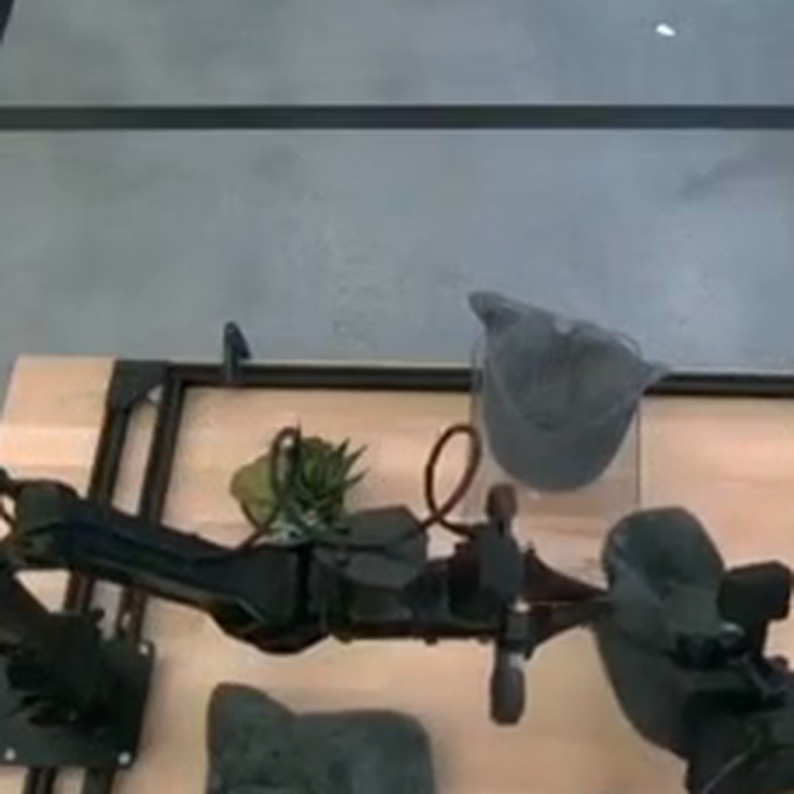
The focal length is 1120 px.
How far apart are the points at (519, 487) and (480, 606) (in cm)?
11.7
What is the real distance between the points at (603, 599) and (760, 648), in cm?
12.8
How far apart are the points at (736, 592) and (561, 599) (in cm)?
15.0
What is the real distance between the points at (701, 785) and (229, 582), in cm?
38.2
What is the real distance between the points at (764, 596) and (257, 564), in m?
0.367
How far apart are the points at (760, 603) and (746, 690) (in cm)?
6.5
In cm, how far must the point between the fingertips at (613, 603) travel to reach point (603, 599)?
0.9
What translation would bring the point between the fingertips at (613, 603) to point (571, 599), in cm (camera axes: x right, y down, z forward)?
-3.3, -0.3, 0.4
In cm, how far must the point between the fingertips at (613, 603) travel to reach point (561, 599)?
4.2
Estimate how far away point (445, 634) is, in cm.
84.3
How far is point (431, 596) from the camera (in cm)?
82.7
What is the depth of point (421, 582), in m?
0.831
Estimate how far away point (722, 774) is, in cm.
72.6
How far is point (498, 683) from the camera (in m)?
0.812
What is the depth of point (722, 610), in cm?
81.2
